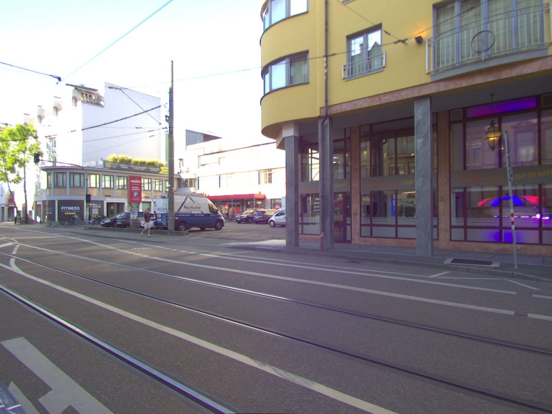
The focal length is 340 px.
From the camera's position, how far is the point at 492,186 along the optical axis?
12.3m

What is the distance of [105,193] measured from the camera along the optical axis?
41.0 meters

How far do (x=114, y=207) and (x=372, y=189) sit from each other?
118ft

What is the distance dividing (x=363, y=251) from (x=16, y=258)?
47.2 ft

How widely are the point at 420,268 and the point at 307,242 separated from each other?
672 centimetres

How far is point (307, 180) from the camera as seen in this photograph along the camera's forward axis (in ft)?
60.3

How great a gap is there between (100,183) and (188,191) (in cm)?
1340

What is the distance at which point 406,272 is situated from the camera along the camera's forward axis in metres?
10.6

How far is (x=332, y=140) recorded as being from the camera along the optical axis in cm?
1318

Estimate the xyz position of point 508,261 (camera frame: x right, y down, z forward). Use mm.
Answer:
(7704, 1748, 11849)

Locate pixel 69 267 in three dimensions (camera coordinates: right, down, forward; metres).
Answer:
(-6.72, 1.93, 10.85)

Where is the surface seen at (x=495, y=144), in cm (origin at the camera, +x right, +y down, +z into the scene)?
(686, -189, 1115)

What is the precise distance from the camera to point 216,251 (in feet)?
54.7

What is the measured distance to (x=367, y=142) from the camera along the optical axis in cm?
1500

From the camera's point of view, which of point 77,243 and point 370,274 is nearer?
point 370,274

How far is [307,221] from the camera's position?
18.1 meters

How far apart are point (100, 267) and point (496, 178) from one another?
44.9ft

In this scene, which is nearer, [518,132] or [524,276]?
[524,276]

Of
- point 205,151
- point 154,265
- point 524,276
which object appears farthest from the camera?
point 205,151

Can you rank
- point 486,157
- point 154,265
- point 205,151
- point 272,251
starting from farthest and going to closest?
point 205,151
point 272,251
point 486,157
point 154,265

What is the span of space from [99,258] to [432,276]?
1202cm

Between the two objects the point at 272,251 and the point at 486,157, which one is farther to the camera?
the point at 272,251

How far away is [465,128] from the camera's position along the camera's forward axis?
12.8 metres
